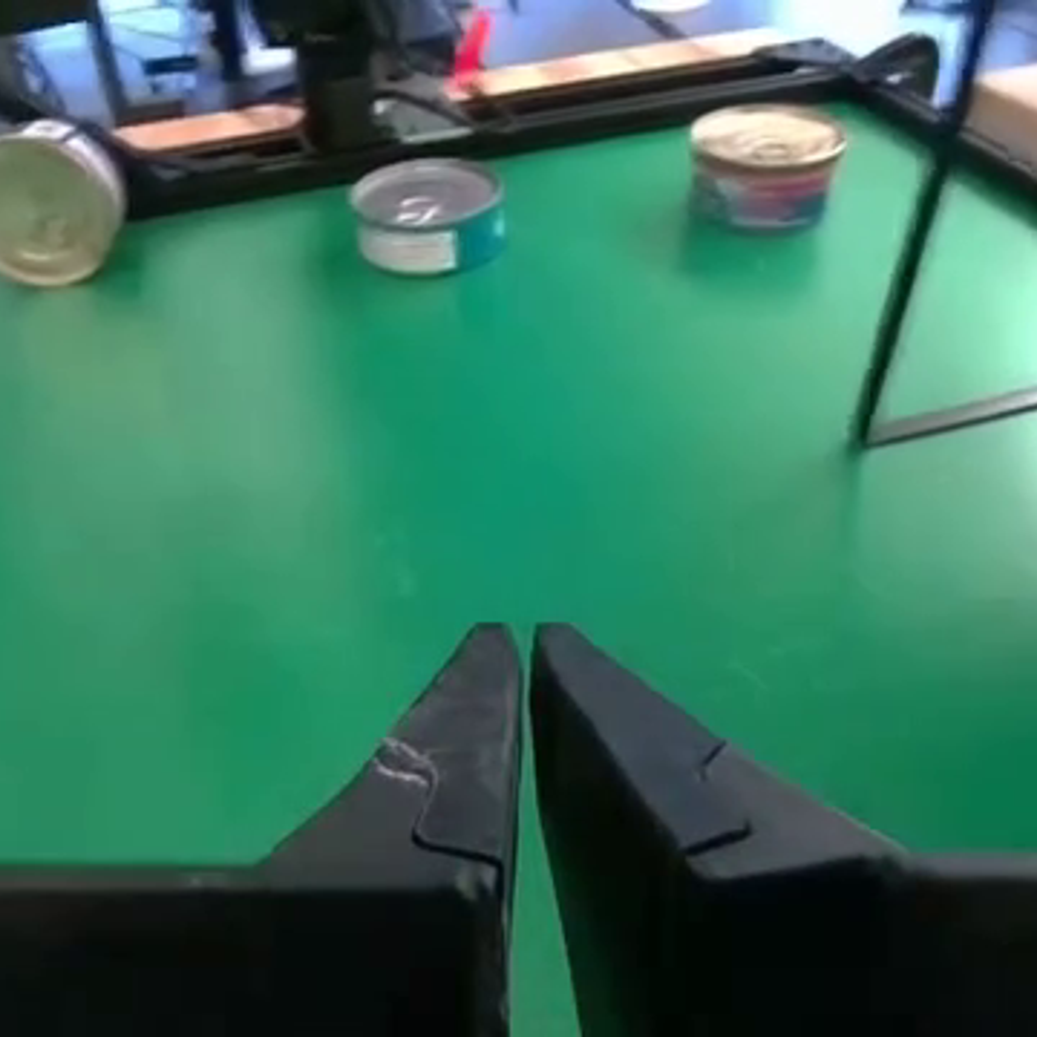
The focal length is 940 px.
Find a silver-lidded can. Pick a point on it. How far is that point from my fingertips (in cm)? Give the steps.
Where the fingertips would meet: at (541, 670), depth ≈ 10.9 cm
Silver-lidded can: at (41, 200), depth ≈ 51.0 cm
Forward = object depth − fingertip depth = 51.0 − 10.9 = 40.1 cm
Right of the fingertips ≈ -23.4 cm
Down from the fingertips ≈ -18.8 cm
Distance = √(forward² + right² + down²) = √(40.1² + (-23.4)² + (-18.8)²) = 50.1 cm
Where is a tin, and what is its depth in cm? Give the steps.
Pixel: (764, 145)
Edges: (695, 167), (836, 167)
Span in pixels = 836 − 695 = 141 px
Physical span ≈ 7.4 cm
Depth = focal length × physical span / span in pixels = 940 × 7.4 / 141 = 49.3 cm
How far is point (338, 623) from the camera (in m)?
0.34
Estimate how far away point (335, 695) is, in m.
0.31
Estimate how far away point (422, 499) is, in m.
0.39
